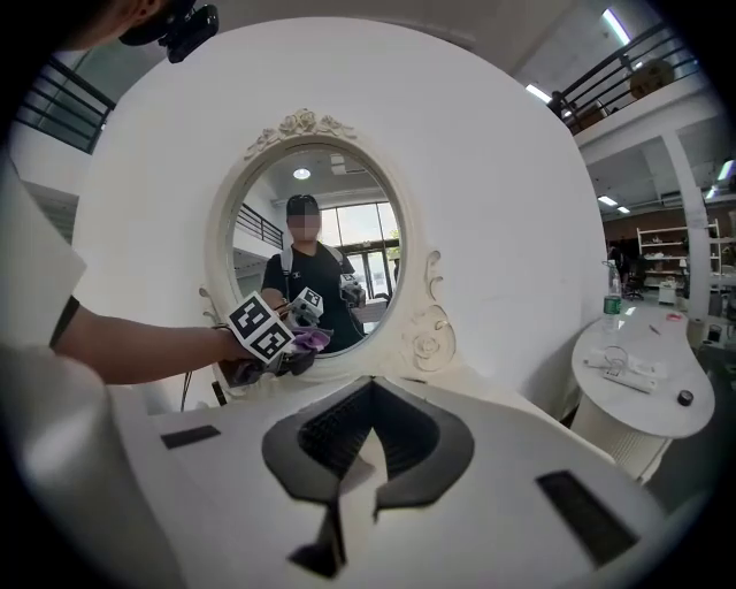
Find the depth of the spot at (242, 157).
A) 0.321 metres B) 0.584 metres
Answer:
A
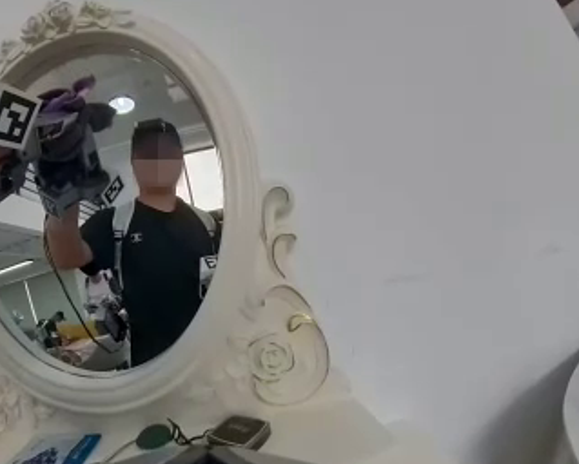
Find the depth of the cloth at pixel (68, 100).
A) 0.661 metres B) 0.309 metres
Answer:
B
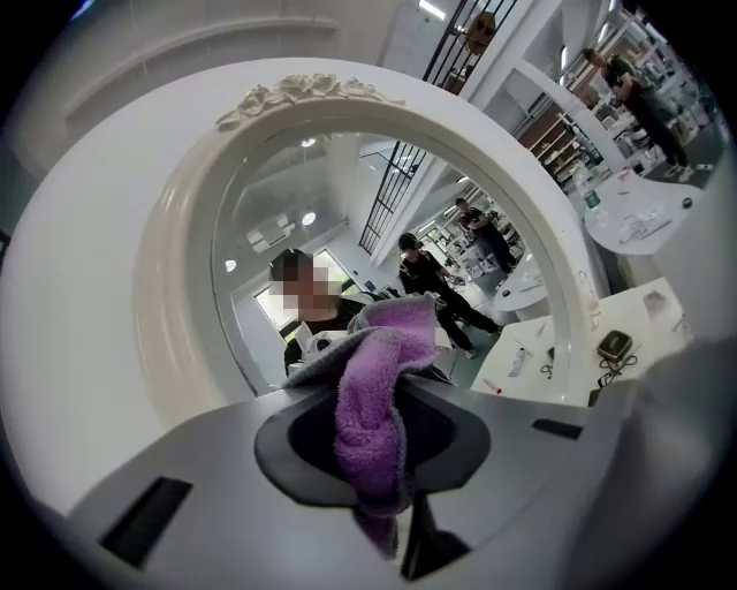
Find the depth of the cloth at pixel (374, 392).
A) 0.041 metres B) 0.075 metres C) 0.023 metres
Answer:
B
